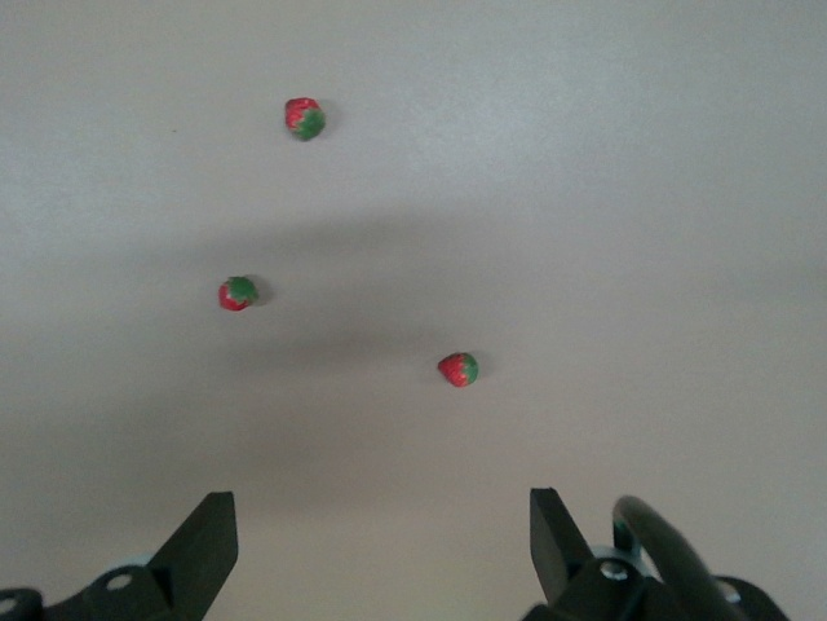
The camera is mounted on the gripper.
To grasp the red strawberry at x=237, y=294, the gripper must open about 3 cm.
